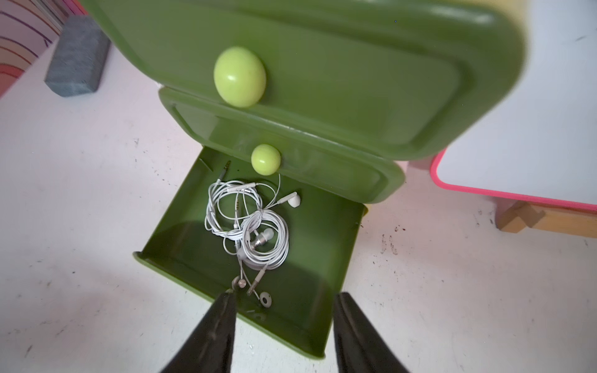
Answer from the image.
The lateral correction needed for the loose earbud @ (239, 283) is to the left.
The lateral correction needed for the white earphones @ (258, 232) is to the left.
The lateral correction needed for the pulled-out bottom drawer @ (323, 258) is to the right.
